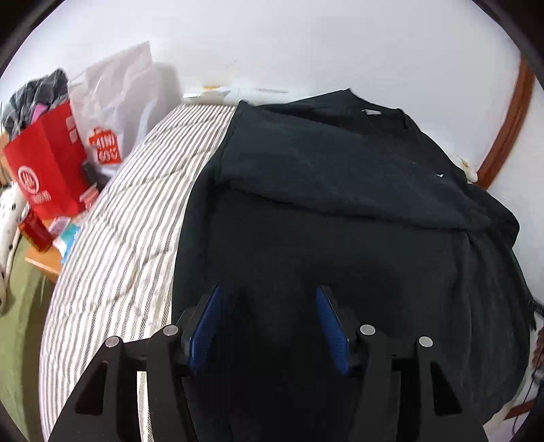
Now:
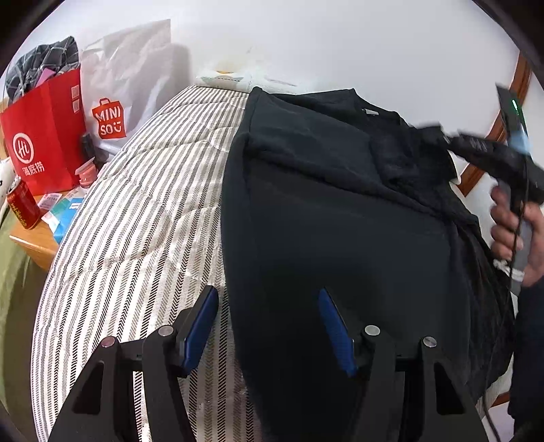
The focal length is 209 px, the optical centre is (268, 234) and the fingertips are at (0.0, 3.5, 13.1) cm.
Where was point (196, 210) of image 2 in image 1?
[161, 255]
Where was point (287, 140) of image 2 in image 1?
[261, 167]
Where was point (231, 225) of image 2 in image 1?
[183, 277]
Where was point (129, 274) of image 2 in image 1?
[104, 318]
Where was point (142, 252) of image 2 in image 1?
[115, 297]
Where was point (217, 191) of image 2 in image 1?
[179, 236]
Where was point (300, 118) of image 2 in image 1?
[284, 132]
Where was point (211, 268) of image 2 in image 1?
[169, 315]
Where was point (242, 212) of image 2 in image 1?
[194, 263]
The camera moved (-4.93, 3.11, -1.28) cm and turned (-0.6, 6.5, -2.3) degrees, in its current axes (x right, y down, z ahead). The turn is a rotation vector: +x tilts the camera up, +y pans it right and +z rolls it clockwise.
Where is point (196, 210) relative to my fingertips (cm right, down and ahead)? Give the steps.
Same point in image 1: (161, 255)
Lens distortion: too large to triangulate
Depth ≈ 15.8 cm
Right of the camera ≈ -5.7 cm
Down from the camera ≈ -1.9 cm
From the fingertips = (right, down, depth) − fingertips = (-5.7, -1.9, 15.8) − (0.0, 3.5, 13.1) = (-5.7, -5.4, 2.7) cm
Between the fingers? no
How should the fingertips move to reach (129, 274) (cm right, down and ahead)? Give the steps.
Same point in image 1: (104, 318)
Lens distortion: too large to triangulate
Depth ≈ 11.3 cm
Right of the camera ≈ -9.1 cm
Down from the camera ≈ 2.6 cm
From the fingertips = (right, down, depth) − fingertips = (-9.1, 2.6, 11.3) − (0.0, 3.5, 13.1) = (-9.1, -0.9, -1.8) cm
Between the fingers? no
